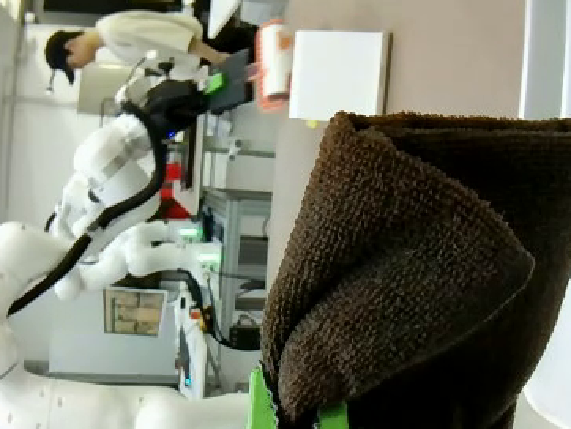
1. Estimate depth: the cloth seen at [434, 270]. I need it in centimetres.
Close to 11.3 cm.
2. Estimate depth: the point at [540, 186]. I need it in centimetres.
Close to 11.8 cm.
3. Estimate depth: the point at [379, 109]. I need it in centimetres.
Close to 64.0 cm.
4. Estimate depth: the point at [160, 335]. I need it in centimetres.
Close to 347.8 cm.
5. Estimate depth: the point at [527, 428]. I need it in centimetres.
Close to 33.9 cm.
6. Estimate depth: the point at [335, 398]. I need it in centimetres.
Close to 11.9 cm.
